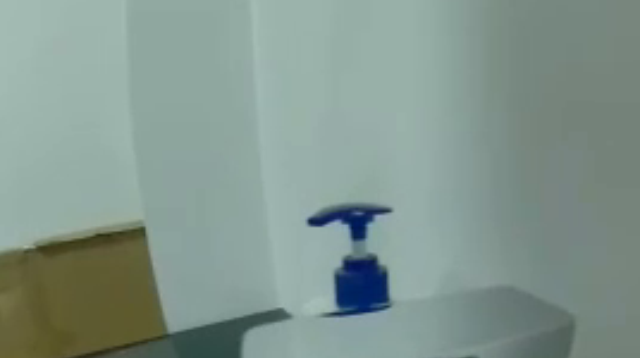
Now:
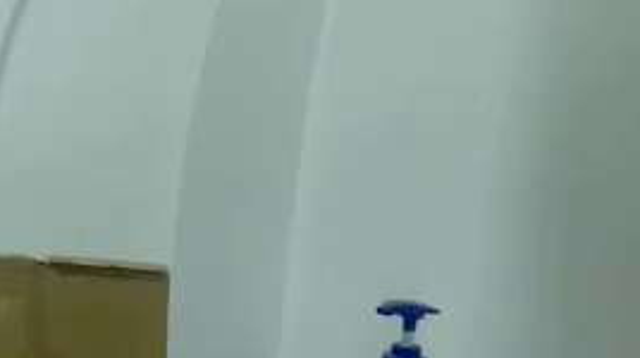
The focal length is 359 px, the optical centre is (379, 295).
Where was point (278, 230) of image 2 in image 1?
[243, 156]
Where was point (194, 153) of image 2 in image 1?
[136, 97]
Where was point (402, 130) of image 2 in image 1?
[338, 13]
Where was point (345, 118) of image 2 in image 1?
[283, 17]
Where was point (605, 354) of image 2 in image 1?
[596, 238]
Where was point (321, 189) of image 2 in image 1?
[275, 102]
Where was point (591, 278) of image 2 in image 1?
[569, 142]
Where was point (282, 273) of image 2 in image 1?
[258, 201]
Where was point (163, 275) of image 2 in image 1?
[142, 232]
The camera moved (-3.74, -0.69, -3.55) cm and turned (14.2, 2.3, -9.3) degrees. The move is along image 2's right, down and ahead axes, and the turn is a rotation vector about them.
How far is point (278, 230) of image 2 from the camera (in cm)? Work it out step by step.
Same point in image 1: (243, 156)
Lens distortion: too large to triangulate
Depth ≈ 61.7 cm
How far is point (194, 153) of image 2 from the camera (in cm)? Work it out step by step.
Same point in image 1: (136, 97)
Lens distortion: too large to triangulate
Depth ≈ 53.4 cm
